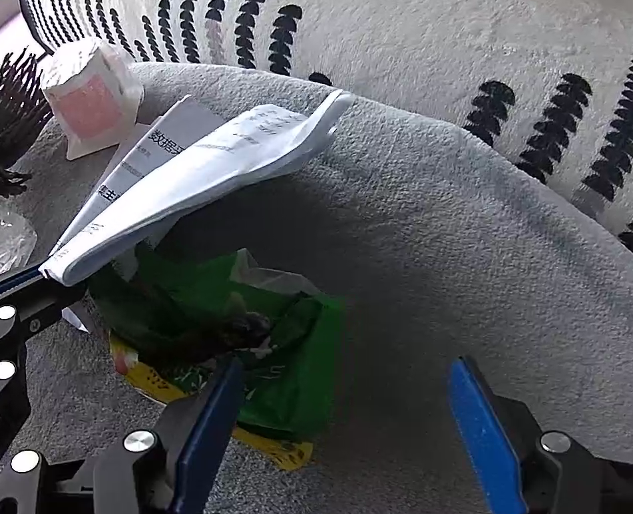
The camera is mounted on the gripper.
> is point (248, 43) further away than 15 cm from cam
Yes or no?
Yes.
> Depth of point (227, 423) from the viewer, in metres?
0.100
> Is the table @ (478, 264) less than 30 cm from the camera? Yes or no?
Yes.
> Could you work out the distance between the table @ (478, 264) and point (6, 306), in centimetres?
20.4
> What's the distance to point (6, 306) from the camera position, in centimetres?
10.9
